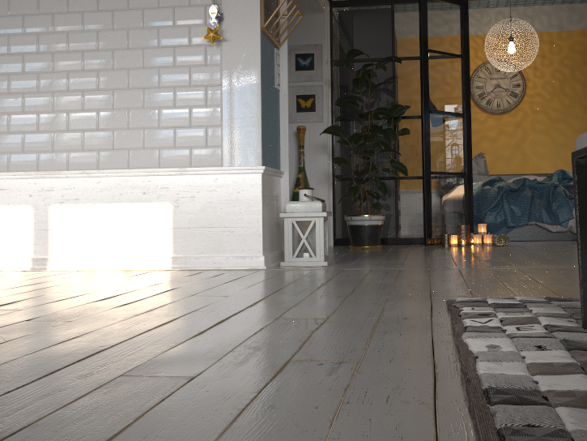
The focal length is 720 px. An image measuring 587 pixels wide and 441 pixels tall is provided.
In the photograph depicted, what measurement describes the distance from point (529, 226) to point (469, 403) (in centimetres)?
624

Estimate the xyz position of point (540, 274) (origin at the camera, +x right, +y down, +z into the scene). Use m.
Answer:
(1.21, 0.27, 3.48)

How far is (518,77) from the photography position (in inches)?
357

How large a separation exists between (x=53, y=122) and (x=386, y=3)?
144 inches

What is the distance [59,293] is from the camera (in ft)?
10.1

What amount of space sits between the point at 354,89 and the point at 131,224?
324 cm

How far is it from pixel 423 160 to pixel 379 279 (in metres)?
3.07

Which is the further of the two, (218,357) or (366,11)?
(366,11)

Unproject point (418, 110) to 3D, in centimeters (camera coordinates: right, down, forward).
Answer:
(120, -105, 675)

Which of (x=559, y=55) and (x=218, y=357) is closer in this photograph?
(x=218, y=357)

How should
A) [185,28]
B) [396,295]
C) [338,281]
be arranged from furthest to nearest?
[185,28] → [338,281] → [396,295]

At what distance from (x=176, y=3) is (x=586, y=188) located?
3.11 metres

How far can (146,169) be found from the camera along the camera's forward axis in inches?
169

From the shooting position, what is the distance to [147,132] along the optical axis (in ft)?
14.1

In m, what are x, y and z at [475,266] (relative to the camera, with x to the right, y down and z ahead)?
(1.04, 0.26, 4.05)

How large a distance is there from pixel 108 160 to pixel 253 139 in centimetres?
89

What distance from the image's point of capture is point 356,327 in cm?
202

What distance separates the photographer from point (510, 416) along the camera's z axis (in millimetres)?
1058

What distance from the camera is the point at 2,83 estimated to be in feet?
14.6

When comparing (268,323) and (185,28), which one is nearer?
(268,323)

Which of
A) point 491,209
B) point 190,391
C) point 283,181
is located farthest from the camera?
point 491,209

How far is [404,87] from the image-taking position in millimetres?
6776

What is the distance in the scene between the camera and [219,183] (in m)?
4.23
